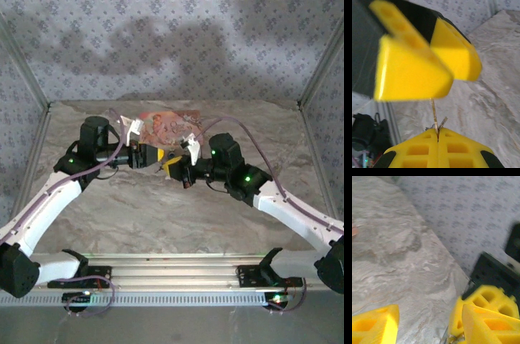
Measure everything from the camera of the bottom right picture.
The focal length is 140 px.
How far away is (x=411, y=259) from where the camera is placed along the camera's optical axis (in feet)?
1.730

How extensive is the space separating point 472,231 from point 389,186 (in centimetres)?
47.3

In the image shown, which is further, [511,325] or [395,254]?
[395,254]

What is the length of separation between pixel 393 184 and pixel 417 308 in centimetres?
63.5

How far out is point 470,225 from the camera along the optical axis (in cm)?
69.1

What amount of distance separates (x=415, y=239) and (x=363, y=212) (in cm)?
22.9

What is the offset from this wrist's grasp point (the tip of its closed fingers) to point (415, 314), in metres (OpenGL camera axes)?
(-0.058, -0.134, -0.330)

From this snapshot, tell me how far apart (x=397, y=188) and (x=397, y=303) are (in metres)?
0.611

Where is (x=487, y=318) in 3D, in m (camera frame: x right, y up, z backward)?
(0.026, -0.030, -0.072)

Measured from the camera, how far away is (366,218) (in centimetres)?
47.0

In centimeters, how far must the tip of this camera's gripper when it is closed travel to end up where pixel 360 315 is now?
4.2

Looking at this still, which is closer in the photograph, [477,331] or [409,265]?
[477,331]

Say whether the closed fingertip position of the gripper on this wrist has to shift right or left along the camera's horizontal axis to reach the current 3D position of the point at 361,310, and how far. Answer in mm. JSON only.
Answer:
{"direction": "left", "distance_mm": 177}

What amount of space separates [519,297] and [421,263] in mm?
453

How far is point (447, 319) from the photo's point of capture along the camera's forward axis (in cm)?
50.8

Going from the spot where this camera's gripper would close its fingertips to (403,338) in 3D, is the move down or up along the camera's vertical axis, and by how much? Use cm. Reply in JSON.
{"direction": "down", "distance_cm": 17.6}

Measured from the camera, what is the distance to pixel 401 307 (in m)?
0.401

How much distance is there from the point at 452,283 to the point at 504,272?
51.8cm

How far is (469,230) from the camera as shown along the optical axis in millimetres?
702

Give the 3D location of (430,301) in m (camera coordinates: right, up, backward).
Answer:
(-0.020, -0.147, -0.491)

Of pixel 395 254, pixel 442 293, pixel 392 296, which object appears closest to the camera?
pixel 392 296

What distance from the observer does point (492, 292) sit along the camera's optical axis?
0.393 ft

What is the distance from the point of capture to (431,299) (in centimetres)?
49.9

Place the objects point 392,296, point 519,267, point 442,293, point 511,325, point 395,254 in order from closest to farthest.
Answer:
point 511,325 < point 519,267 < point 392,296 < point 395,254 < point 442,293

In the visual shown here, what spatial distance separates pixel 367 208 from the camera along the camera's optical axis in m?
0.496

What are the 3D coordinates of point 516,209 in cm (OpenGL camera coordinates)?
(33.2, 20.9, -58.7)

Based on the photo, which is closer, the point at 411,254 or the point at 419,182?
the point at 411,254
